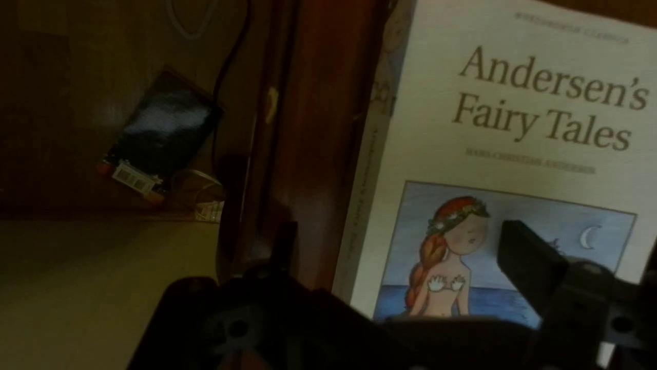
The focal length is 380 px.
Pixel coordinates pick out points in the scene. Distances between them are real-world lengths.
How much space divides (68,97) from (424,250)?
620mm

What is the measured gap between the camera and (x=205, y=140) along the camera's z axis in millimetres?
632

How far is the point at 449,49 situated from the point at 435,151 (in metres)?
0.038

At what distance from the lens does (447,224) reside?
0.158 m

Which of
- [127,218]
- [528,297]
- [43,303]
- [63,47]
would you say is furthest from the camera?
[127,218]

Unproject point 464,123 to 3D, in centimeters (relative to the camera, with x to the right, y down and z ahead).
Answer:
(5.1, -2.5, 14.6)

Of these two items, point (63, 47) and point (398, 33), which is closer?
point (398, 33)

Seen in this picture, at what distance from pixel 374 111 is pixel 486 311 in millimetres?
105

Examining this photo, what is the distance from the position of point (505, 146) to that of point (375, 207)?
58 millimetres

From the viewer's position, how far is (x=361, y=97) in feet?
0.513

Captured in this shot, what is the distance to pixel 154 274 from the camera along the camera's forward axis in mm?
483

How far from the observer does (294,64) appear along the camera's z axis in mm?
145

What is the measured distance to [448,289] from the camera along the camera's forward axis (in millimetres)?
167

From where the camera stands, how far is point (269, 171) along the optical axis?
0.157 m

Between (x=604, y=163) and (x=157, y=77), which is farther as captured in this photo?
(x=157, y=77)

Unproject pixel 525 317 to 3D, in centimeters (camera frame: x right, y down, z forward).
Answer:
(9.1, 6.1, 17.6)

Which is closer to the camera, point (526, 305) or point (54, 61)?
point (526, 305)

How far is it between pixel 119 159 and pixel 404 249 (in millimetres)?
585

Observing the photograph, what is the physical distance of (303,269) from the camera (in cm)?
17.6

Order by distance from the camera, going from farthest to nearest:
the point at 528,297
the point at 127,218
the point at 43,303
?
the point at 127,218 → the point at 43,303 → the point at 528,297

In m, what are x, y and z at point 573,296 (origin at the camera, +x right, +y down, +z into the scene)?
(0.061, 0.028, 0.096)

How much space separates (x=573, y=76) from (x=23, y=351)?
459mm

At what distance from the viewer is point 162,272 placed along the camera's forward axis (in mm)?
489
